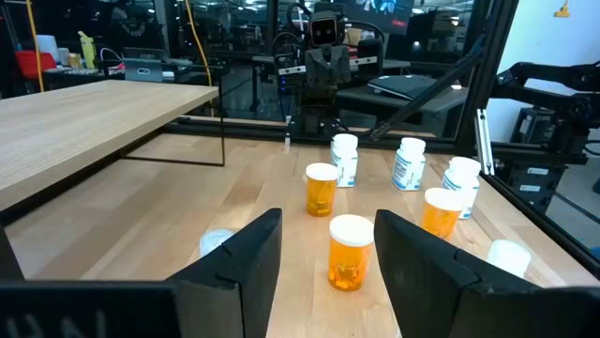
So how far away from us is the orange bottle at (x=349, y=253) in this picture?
About 29.1 cm
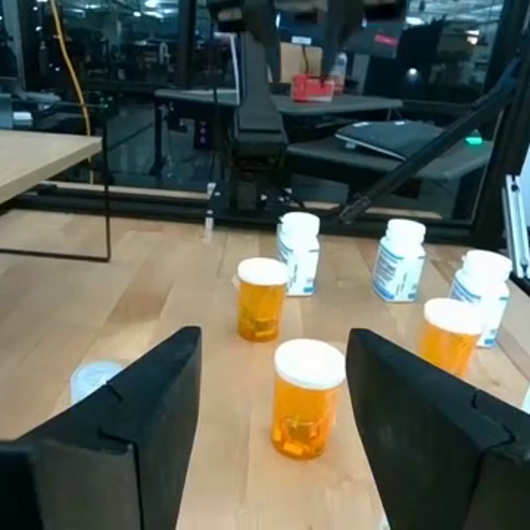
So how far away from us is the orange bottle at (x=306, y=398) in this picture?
About 29.1 cm
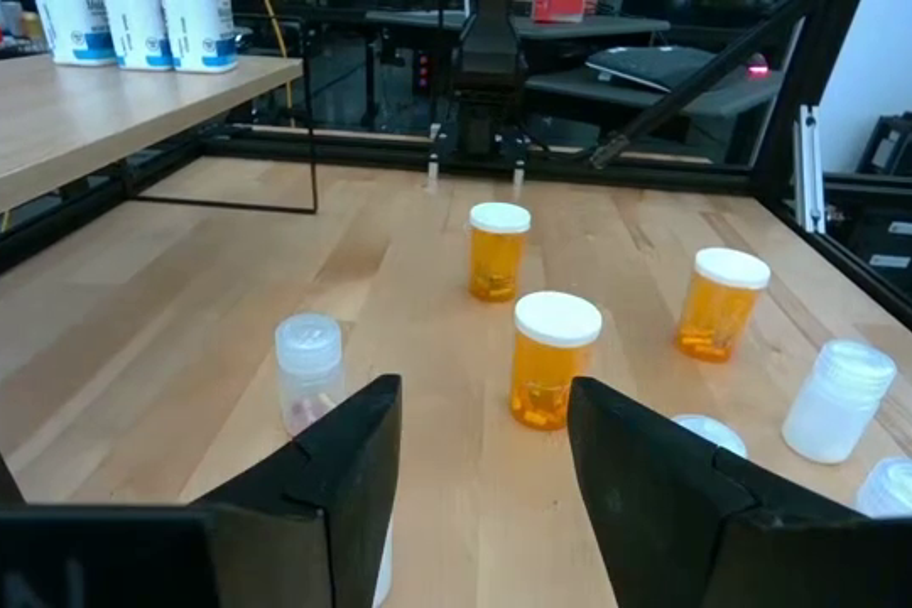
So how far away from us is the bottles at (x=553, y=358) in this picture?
About 28.2 cm
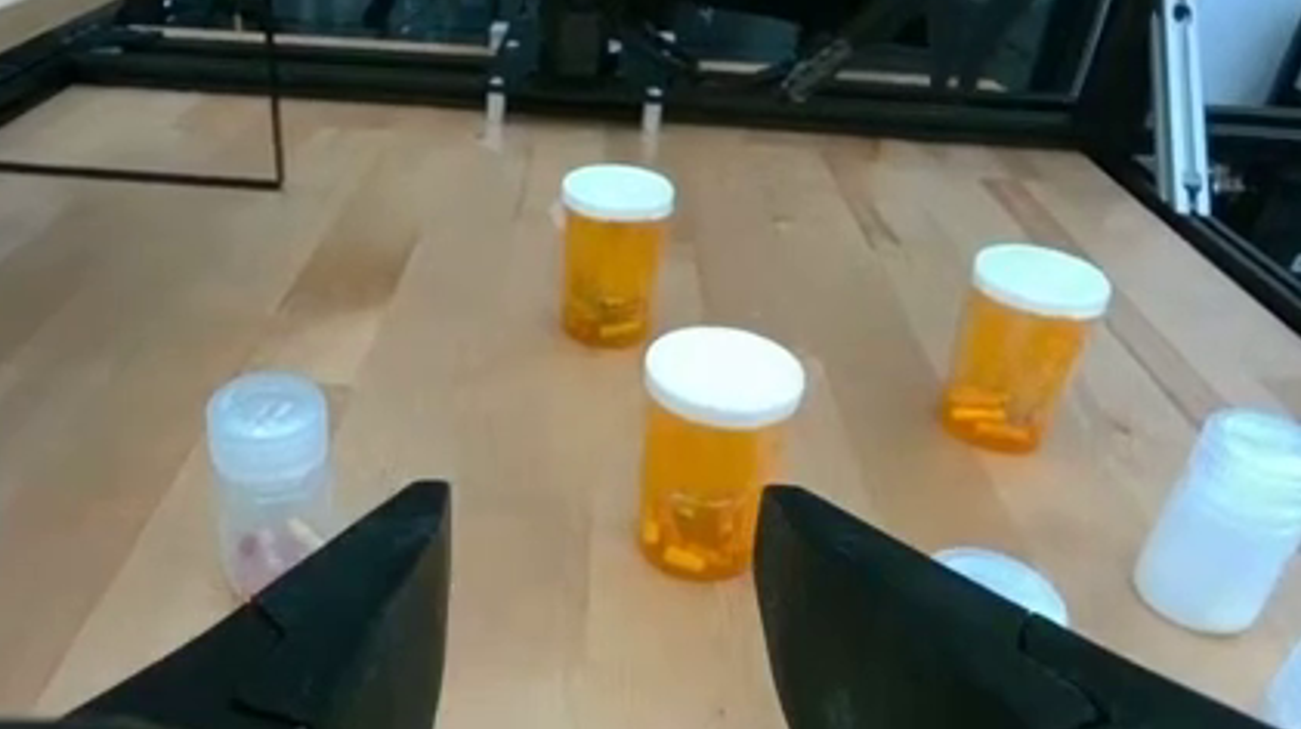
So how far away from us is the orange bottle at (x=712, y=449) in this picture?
About 28.3 cm
